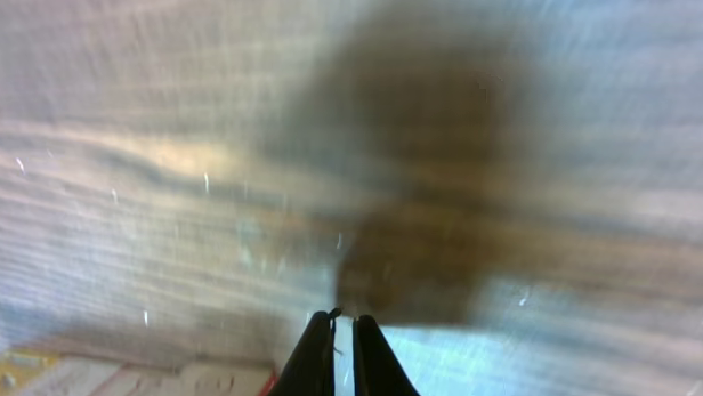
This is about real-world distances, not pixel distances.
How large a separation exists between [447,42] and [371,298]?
6.6cm

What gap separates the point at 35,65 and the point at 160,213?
0.057 m

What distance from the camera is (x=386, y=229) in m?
0.094

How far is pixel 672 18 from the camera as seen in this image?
0.068 m

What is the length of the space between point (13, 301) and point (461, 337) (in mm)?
166

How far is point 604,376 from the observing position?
0.089 meters

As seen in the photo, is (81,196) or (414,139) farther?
(81,196)

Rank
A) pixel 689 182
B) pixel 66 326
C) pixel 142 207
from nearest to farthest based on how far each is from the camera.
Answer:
pixel 689 182 < pixel 142 207 < pixel 66 326

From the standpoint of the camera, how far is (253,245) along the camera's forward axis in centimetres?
10.6

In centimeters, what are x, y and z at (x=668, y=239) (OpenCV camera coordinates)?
(6.8, 0.9, 7.8)

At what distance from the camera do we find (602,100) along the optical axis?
0.074 metres

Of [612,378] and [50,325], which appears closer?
[612,378]

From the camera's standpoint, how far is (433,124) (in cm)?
8.4

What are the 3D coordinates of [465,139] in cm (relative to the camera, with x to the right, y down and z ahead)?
(2.6, -1.3, 8.3)

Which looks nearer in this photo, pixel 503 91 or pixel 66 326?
pixel 503 91

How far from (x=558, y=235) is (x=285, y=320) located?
0.077m

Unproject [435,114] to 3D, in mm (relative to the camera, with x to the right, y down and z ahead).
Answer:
(19, -19, 83)

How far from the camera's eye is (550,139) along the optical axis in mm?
79

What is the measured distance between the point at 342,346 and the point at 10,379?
0.408ft

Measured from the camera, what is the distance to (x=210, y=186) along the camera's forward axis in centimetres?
10.5

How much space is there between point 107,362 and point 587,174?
166 millimetres

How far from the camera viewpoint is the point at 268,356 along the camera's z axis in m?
0.116

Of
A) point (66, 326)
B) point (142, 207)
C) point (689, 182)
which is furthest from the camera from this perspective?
point (66, 326)
